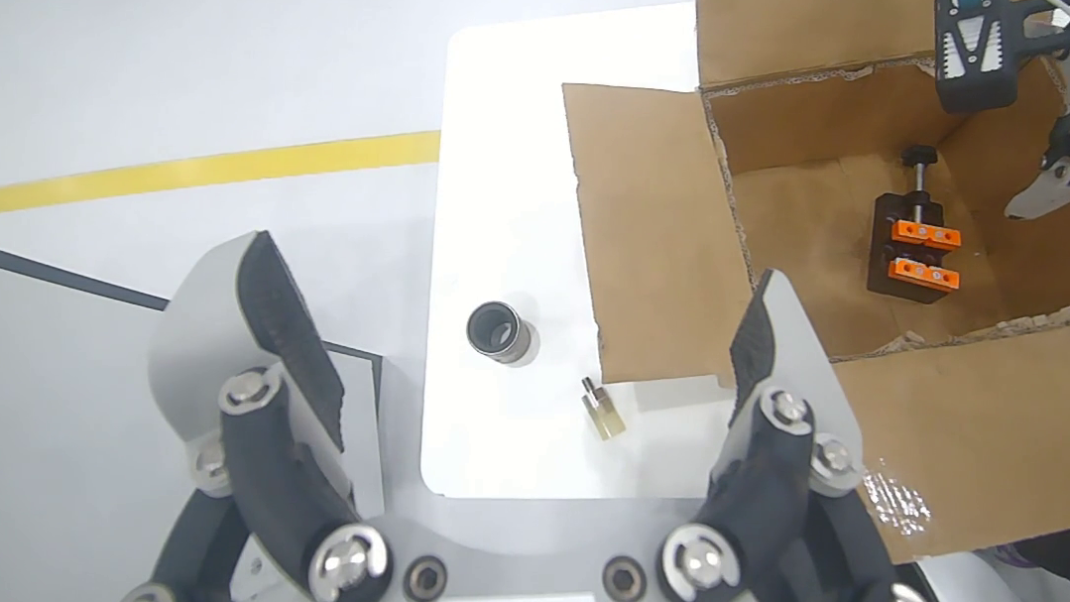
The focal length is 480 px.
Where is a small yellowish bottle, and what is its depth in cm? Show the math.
Location: (604, 411)
Endpoints: (585, 377), (615, 436)
Span in pixels = sqrt((615 - 585)^2 + (436 - 377)^2) = 66 px
Physical span ≈ 6.3 cm
Distance = focal length * physical span / span in pixels = 480 * 6.3 / 66 = 45.8 cm
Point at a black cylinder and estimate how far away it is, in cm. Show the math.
Location: (499, 332)
Endpoints: (482, 353), (517, 314)
Span in pixels = sqrt((517 - 482)^2 + (353 - 314)^2) = 52 px
Physical span ≈ 4.8 cm
Distance = focal length * physical span / span in pixels = 480 * 4.8 / 52 = 44.3 cm
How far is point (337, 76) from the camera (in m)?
1.446
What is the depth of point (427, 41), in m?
1.453
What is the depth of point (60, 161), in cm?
145.8
